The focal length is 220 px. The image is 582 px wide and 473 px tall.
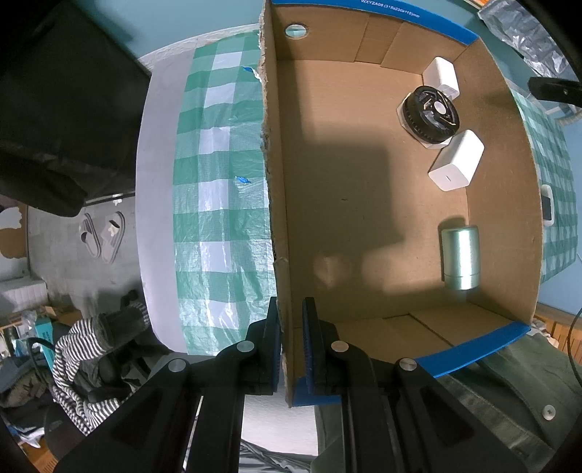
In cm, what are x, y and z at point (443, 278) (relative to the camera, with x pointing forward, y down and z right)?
(20.8, 3.9, 17.5)

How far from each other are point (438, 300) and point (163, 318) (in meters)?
0.314

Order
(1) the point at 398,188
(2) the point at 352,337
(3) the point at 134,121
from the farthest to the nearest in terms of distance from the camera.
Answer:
(3) the point at 134,121 > (1) the point at 398,188 > (2) the point at 352,337

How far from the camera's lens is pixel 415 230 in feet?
0.673

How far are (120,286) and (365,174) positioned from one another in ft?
4.246

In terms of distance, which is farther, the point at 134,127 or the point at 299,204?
the point at 134,127

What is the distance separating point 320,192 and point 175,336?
22.1cm

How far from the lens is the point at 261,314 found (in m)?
0.212

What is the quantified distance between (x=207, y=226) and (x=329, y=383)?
0.599 feet

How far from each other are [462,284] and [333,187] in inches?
6.54

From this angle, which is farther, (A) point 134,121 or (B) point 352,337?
(A) point 134,121

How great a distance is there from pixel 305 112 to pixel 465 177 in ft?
0.559

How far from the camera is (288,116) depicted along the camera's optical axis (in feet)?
0.655

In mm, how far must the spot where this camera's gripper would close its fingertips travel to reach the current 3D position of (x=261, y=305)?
89

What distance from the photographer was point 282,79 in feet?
0.645

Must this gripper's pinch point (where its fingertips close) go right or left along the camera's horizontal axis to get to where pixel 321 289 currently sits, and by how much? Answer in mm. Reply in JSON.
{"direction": "right", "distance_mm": 31}

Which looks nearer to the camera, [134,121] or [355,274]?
[355,274]

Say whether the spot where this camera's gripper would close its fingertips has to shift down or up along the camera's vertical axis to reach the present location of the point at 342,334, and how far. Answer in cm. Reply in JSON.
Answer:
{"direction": "down", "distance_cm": 4.7}

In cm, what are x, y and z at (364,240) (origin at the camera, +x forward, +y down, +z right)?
(20.6, -0.4, 7.2)

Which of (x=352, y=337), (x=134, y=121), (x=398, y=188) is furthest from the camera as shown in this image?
(x=134, y=121)

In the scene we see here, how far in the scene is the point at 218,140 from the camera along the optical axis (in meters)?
0.202

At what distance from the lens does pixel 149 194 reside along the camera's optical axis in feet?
0.680

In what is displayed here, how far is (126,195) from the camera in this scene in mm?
905

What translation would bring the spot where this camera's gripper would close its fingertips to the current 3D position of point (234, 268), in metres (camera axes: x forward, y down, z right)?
(0.079, -0.012, -0.052)

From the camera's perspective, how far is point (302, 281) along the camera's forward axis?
209 millimetres

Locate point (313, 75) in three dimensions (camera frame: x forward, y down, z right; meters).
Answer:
(0.196, -0.189, 0.027)

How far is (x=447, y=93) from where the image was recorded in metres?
0.159
